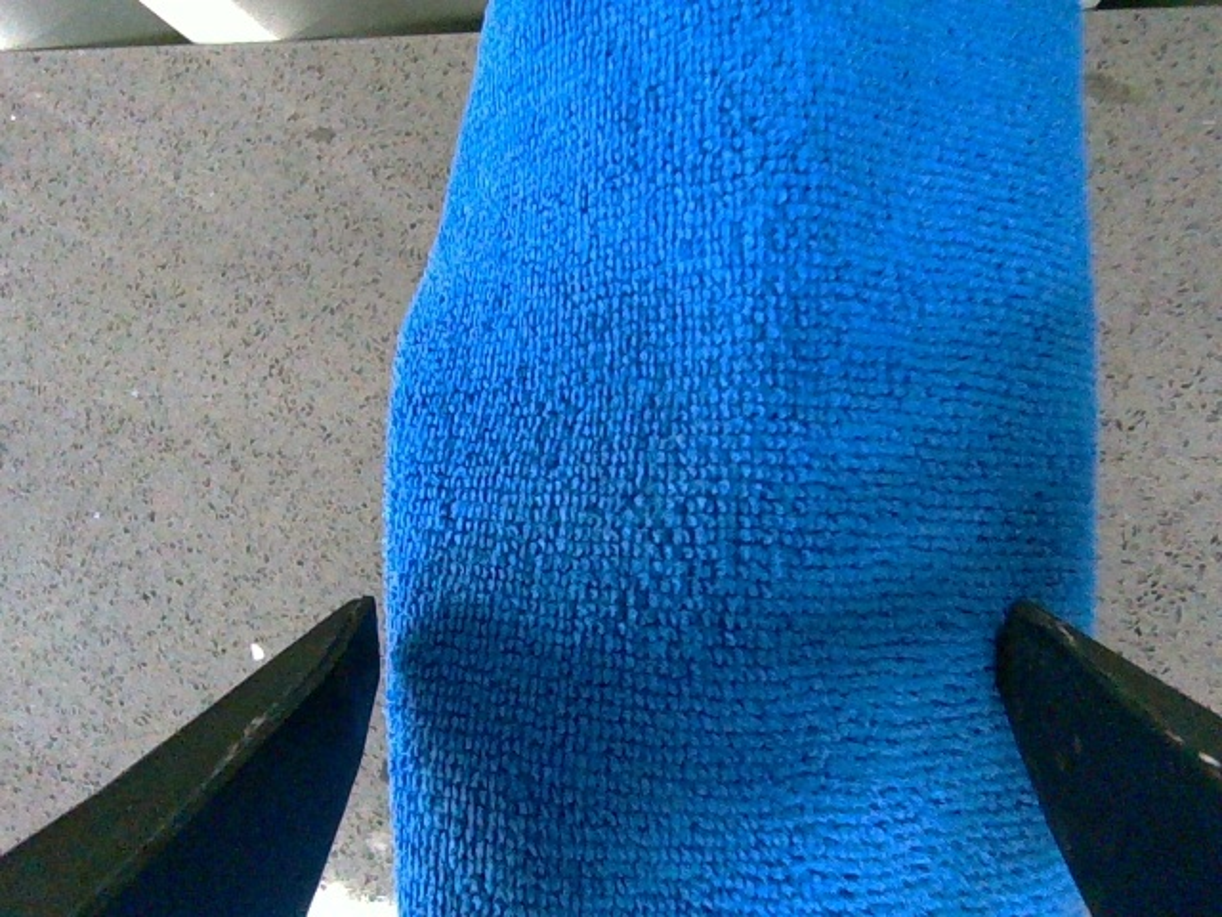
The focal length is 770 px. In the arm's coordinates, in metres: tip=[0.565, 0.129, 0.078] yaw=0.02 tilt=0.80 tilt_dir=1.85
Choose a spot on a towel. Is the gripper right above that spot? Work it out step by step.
Towel: at (745, 440)
Where the gripper would land: (676, 630)
Gap right in the picture: about 0.010 m
Gap up in the picture: about 0.022 m
Picture right, in the arm's axes = (cos(yaw), sin(yaw)) = (cos(0.02), sin(0.02)) = (1.000, 0.020)
Picture up, in the arm's axes = (-sin(yaw), cos(yaw)) = (-0.020, 1.000)
Move = gap right * picture right + gap up * picture up = 0.010 * (1.000, 0.020) + 0.022 * (-0.020, 1.000) = (0.010, 0.022) m
New position = tip + move = (0.565, 0.129) + (0.010, 0.022) = (0.575, 0.151) m
Distance to move = sqrt(0.010^2 + 0.022^2) = 0.024 m
Lined up (within 0.02 m)? 0.024 >= 0.02, so no
